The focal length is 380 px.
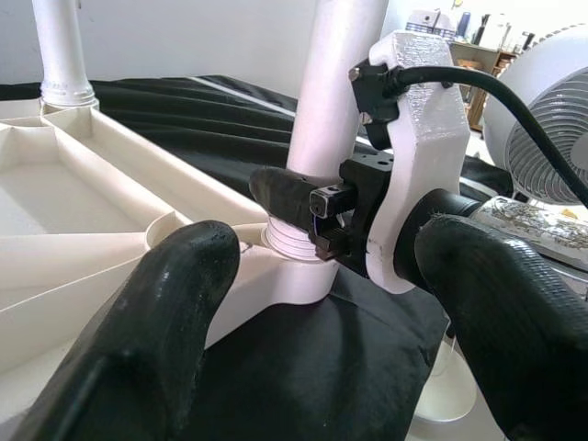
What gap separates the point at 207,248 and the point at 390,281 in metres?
0.124

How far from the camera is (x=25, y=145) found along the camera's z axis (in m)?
0.308

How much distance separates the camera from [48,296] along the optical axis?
154mm

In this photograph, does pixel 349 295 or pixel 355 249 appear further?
pixel 349 295

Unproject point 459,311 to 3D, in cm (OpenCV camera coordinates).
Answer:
(3.4, 1.9, 8.0)

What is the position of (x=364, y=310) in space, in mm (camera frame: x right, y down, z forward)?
(50, 68, 289)

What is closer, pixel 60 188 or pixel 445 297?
pixel 445 297

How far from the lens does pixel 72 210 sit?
281 millimetres

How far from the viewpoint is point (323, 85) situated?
0.620 feet

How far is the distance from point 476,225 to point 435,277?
0.64 inches

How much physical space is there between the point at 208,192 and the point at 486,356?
0.259 m

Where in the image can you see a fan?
[562,112]

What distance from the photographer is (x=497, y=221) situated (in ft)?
0.476

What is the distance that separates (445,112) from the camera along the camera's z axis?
0.157m

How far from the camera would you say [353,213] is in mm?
188

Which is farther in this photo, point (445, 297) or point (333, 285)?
point (333, 285)

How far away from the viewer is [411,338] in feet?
0.902

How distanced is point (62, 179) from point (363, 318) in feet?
0.889
